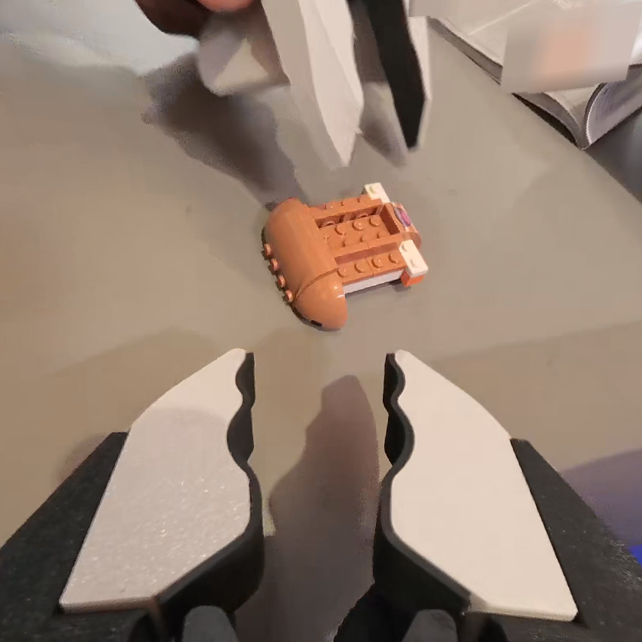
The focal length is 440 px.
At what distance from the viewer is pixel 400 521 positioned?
70 millimetres

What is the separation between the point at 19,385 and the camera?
0.16 metres

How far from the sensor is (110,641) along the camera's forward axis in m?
0.05

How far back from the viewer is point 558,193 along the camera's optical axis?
0.25m

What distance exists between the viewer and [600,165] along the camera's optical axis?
266 mm

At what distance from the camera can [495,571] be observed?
6.2 cm

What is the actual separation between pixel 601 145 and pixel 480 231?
0.370 ft

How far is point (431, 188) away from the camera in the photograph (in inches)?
9.34

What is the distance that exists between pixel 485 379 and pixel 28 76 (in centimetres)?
25.8

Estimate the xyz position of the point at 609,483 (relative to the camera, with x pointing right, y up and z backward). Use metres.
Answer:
(0.118, -0.068, -0.170)

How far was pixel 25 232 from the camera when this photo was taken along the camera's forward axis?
18.9cm

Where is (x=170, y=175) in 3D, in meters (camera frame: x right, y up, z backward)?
(-0.069, 0.064, -0.215)

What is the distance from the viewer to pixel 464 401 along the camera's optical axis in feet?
0.34

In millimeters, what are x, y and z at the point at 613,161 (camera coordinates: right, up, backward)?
(170, 88, -270)

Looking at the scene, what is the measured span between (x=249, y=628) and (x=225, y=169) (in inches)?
7.64
